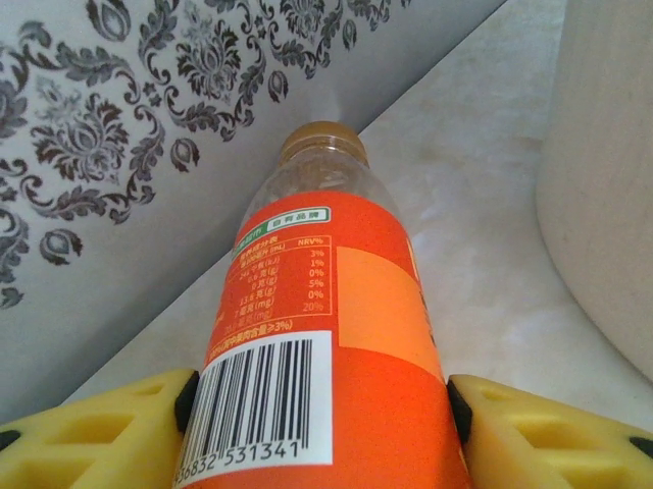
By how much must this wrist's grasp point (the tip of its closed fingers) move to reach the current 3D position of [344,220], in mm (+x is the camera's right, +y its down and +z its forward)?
(5, -41, 7)

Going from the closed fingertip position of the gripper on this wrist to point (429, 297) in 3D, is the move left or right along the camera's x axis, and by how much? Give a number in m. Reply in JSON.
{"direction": "right", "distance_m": 0.040}

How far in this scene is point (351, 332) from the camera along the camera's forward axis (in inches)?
3.02

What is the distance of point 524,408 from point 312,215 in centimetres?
6.2

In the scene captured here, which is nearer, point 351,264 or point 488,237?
point 351,264

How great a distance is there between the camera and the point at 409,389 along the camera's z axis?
0.07 metres

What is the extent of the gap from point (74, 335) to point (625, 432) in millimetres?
176

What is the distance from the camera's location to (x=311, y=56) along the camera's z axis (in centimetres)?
20.4

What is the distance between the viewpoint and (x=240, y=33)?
6.66 inches

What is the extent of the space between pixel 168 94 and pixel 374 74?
139 mm

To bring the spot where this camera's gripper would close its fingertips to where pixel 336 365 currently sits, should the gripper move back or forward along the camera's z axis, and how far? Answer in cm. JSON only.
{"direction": "back", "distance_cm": 2.2}

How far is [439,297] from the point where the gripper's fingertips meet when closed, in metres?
0.07

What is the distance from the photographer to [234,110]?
18.1 cm

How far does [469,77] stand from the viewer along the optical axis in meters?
0.24

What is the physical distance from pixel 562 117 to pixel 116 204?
159 mm

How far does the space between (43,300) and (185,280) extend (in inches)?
2.27

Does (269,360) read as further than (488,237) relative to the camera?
No

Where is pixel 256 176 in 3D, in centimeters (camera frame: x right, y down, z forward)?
(-3.2, -3.6, 20.5)

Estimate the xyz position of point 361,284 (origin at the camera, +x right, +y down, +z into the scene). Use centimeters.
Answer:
(0.9, 0.8, 8.6)

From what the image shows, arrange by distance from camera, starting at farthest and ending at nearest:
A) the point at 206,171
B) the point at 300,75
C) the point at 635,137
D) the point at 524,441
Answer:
the point at 300,75, the point at 206,171, the point at 635,137, the point at 524,441

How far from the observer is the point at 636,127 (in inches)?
3.48

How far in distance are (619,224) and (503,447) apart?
7.1cm

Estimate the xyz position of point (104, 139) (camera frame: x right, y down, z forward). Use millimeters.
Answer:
(-77, -39, 143)

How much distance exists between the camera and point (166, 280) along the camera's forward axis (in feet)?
0.60

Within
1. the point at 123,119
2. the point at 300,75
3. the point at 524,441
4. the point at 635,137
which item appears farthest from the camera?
the point at 300,75

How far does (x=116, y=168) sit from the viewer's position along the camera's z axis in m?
0.15
